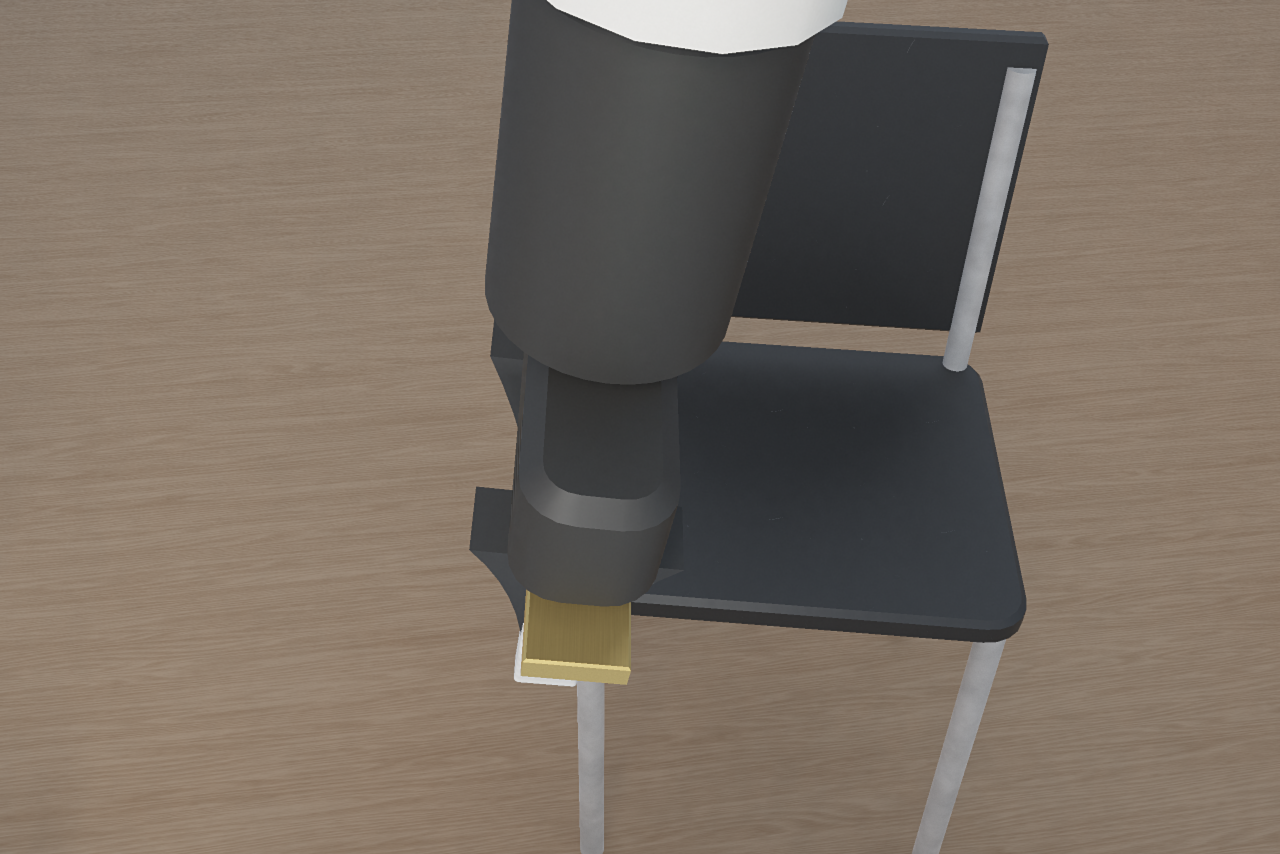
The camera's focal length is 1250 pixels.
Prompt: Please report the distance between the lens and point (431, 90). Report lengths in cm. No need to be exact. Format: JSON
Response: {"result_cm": 303}

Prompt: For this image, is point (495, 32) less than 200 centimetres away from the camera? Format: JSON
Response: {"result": false}

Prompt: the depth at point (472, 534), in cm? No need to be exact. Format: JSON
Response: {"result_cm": 26}

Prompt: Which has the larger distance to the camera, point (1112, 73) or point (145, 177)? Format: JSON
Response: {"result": "point (1112, 73)"}

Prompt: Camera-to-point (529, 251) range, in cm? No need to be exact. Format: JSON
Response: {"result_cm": 22}

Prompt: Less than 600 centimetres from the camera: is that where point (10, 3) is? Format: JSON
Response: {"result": true}

